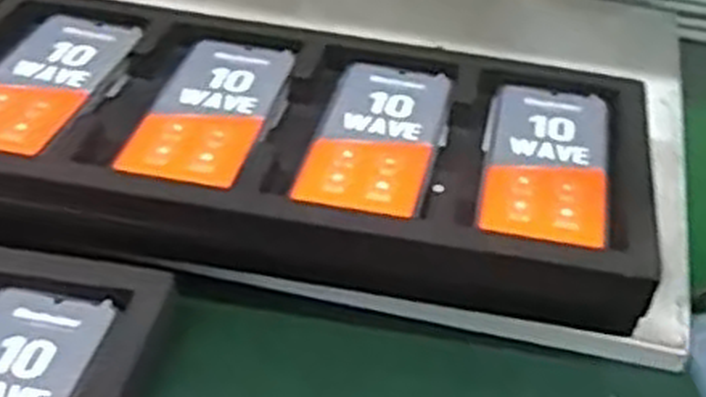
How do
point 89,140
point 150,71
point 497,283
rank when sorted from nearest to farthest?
1. point 497,283
2. point 89,140
3. point 150,71

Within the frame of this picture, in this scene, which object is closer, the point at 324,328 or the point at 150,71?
the point at 324,328

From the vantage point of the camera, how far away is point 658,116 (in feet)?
2.42

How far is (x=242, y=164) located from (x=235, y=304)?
0.298 feet

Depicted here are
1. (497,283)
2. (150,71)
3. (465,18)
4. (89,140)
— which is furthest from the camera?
(465,18)

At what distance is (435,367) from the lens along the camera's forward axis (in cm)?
54.0

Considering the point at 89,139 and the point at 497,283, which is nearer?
the point at 497,283

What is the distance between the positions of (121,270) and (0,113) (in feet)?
0.46

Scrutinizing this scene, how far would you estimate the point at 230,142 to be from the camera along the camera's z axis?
0.59m

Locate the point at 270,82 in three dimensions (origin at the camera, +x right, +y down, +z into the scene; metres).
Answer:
(-0.058, -0.082, 0.655)

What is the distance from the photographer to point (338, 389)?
52.3 centimetres

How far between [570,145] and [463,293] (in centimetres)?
13.6

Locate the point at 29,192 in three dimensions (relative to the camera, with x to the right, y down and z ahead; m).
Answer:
(-0.191, -0.003, 0.552)

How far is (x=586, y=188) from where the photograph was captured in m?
0.56

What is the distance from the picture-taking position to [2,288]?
0.56 meters

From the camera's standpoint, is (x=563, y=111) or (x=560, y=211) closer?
(x=560, y=211)

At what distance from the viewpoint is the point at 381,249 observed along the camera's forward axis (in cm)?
52.8

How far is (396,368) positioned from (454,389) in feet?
0.12

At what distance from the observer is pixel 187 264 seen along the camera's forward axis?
1.879 ft

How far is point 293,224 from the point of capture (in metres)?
0.53

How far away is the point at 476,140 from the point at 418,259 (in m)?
0.14

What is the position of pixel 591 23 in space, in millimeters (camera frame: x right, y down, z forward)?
(223, -164, 854)
